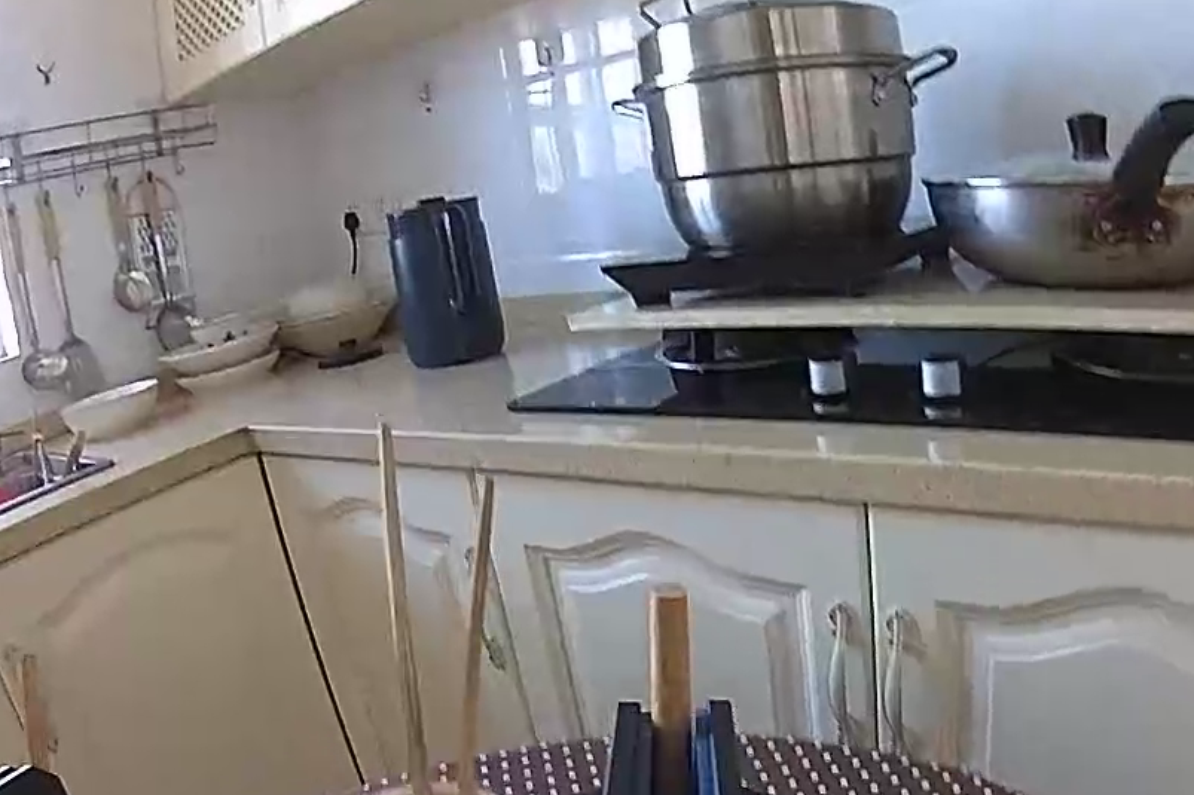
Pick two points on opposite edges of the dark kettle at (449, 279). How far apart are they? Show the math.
Actual size ≈ 13.7 cm
Endpoints: (396, 290), (493, 271)
Size in pixels = √((493 - 396)² + (290 - 271)²) = 99 px
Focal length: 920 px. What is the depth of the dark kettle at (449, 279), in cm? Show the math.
Depth = focal length · actual size / size in pixels = 920 · 13.7 / 99 = 127.3 cm
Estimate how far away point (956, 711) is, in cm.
68.7
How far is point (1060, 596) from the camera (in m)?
0.607
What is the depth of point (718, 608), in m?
0.784
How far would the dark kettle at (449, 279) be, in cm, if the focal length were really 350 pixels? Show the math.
Depth = focal length · actual size / size in pixels = 350 · 13.7 / 99 = 48.4 cm
